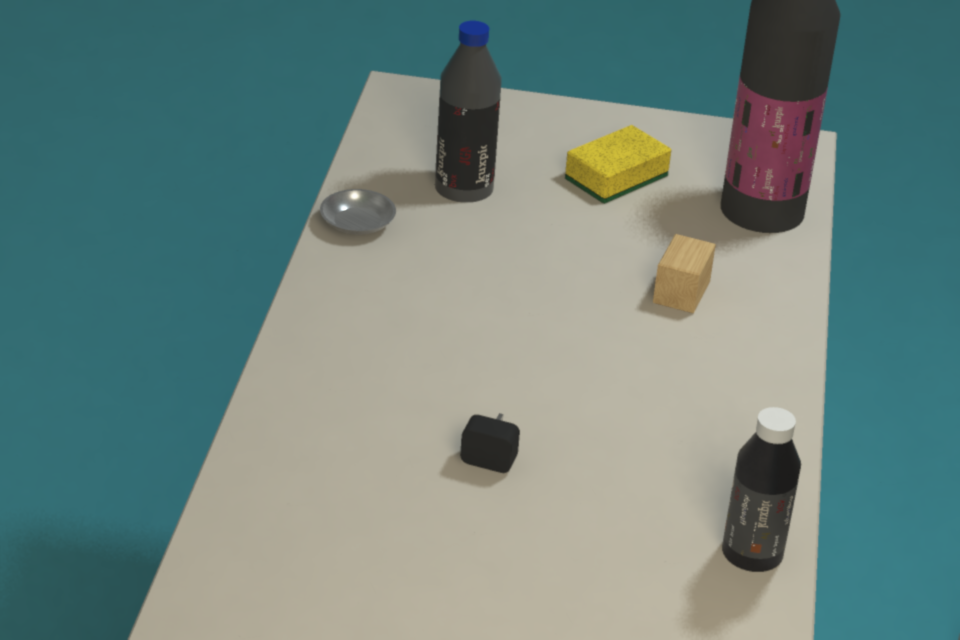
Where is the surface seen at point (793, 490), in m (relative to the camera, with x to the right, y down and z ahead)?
(0.252, 0.137, 1.659)

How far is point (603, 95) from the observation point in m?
3.93

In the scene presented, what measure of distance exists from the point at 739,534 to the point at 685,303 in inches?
14.06

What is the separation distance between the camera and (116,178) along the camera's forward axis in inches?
141.50

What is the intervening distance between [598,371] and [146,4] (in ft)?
8.00

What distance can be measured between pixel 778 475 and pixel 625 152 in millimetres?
603

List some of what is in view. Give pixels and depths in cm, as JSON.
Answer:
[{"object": "block", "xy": [684, 273], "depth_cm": 196.6}, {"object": "sponge", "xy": [617, 164], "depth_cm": 213.6}]

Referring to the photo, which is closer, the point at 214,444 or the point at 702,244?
the point at 214,444

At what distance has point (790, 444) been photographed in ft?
5.39

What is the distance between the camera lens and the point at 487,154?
6.891 ft

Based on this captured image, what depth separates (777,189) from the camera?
2.08 m

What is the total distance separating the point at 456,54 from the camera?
205.2cm

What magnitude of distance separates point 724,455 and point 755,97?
40.5 cm

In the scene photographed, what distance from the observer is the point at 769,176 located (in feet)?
6.80

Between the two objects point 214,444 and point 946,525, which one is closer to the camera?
point 214,444

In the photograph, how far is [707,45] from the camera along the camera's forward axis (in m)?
4.11

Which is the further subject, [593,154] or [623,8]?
[623,8]

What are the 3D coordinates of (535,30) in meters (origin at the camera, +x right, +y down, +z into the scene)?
(0.111, -0.579, 4.122)
